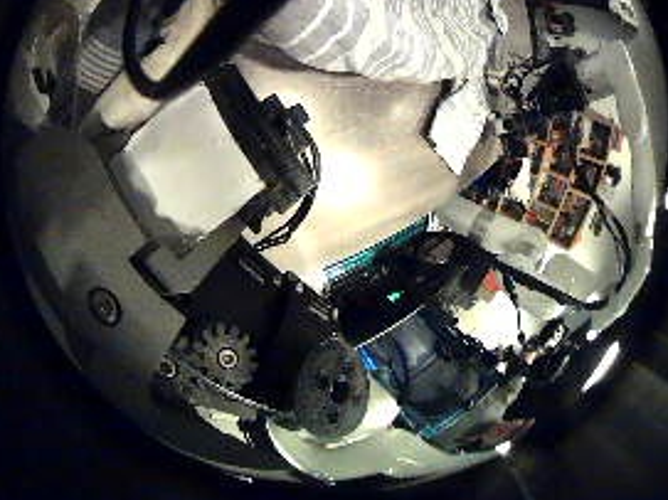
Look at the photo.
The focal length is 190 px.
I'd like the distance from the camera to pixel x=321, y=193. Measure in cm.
Approximately 20.5 cm.
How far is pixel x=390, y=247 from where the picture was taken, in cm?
Approximately 51.0 cm.
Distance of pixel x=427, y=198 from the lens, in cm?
Approximately 30.6 cm.
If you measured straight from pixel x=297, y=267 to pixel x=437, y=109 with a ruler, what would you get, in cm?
Approximately 30.4 cm.
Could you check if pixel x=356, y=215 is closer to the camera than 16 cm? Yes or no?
No.
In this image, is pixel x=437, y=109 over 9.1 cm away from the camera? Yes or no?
Yes.
